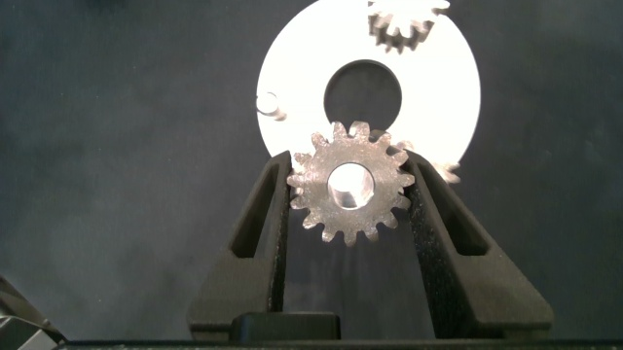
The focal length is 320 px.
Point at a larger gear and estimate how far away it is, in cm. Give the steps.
Location: (348, 205)
Edge pixels: (323, 224), (384, 132)
Size in the image = √((384 − 323)² + (224 − 132)²) = 110 px
Physical size ≈ 3.6 cm
Depth = focal length × physical size / size in the image = 320 × 3.6 / 110 = 10.5 cm
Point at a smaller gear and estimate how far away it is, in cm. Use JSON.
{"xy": [401, 18], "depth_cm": 16.7}
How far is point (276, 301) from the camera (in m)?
0.074
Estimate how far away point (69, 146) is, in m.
0.247
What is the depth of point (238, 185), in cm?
22.4
